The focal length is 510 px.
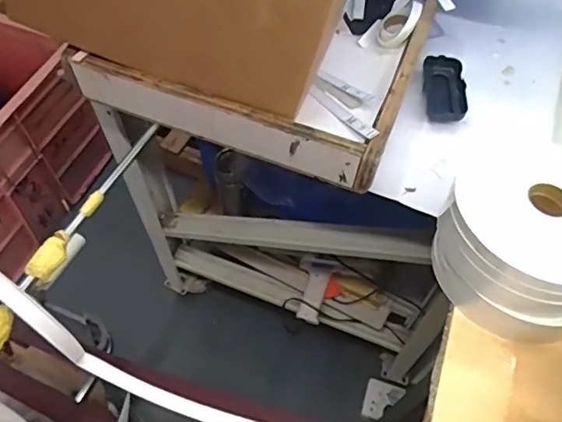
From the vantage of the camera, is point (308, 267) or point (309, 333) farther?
point (309, 333)

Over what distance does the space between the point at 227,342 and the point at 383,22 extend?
917 mm

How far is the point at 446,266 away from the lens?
1.704 ft

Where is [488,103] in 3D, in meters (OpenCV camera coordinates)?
(0.273, -0.141, 0.676)

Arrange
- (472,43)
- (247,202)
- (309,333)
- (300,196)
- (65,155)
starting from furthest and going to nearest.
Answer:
1. (65,155)
2. (309,333)
3. (247,202)
4. (300,196)
5. (472,43)

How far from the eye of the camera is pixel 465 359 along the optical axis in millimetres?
486

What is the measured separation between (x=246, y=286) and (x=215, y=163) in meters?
0.29

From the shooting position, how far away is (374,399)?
1.23 metres

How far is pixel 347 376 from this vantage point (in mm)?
1268

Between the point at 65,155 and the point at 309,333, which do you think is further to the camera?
the point at 65,155

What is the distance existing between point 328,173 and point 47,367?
34.28 inches

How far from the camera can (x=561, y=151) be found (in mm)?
652

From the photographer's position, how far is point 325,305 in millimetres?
1068

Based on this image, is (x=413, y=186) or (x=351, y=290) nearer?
(x=413, y=186)

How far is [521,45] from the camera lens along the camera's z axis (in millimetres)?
754

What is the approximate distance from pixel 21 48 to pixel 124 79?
1111mm

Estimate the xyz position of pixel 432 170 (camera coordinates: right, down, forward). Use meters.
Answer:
(0.184, -0.050, 0.624)

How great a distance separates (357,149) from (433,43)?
0.911ft

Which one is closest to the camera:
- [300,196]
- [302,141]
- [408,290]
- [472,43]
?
[302,141]

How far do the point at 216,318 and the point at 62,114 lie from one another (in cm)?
66.7

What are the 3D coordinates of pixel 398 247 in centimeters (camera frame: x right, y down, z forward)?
(18.7, 5.7, 81.1)

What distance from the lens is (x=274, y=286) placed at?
3.640ft

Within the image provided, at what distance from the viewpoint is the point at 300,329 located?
1295 millimetres
